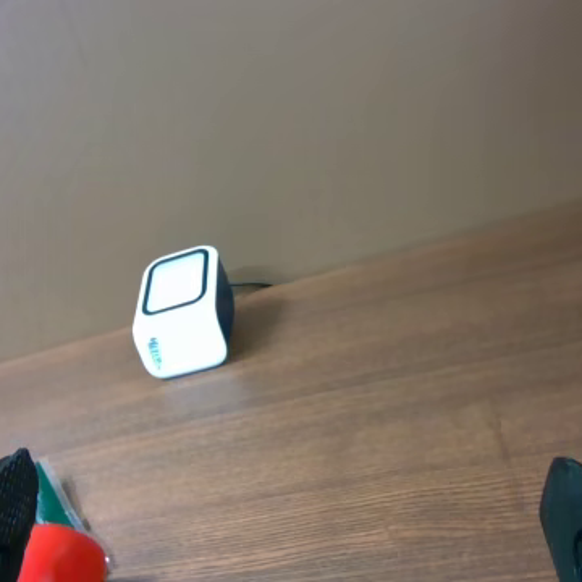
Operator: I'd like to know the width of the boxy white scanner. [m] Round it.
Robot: Around 0.10 m
